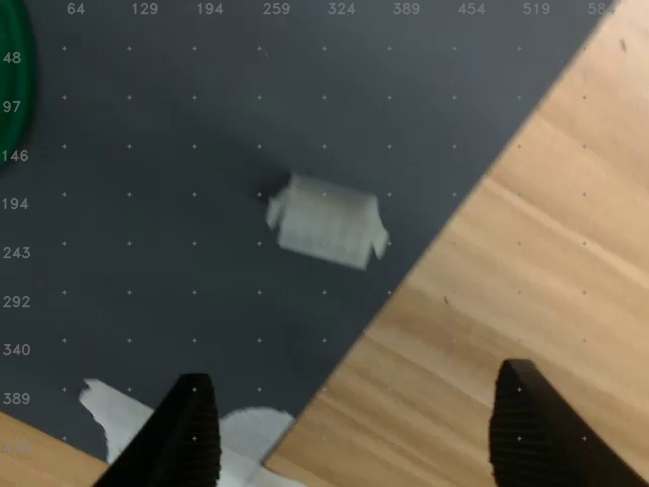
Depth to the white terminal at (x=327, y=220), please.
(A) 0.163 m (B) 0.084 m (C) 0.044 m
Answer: A
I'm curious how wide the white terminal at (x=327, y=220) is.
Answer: 0.034 m
